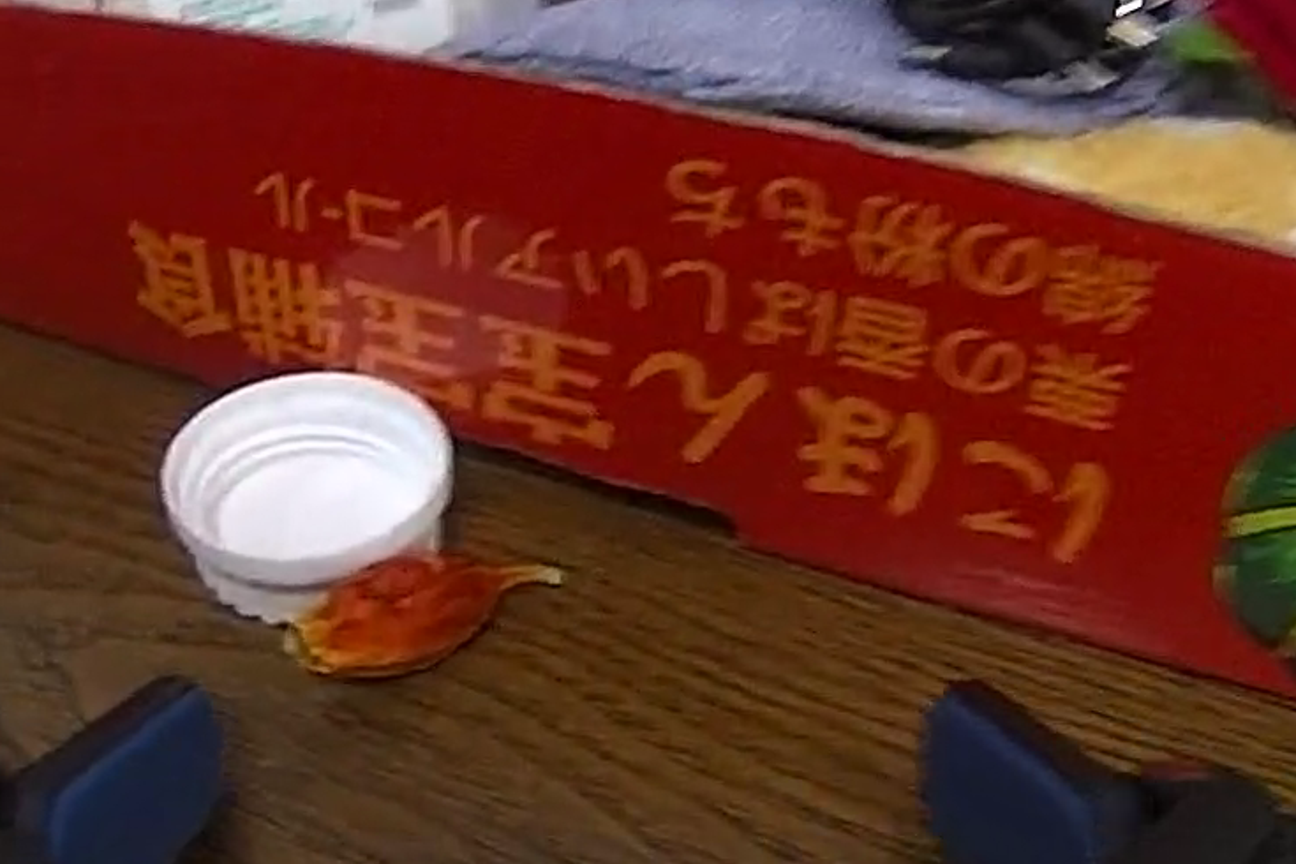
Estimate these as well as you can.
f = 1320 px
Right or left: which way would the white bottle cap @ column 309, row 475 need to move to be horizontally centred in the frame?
Right
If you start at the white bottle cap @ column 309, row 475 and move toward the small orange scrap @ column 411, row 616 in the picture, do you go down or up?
Down
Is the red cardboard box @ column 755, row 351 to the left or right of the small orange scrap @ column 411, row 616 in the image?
Right
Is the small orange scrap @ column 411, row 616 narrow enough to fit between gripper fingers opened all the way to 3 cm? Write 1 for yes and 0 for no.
1
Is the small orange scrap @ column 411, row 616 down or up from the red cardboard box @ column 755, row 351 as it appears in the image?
Down
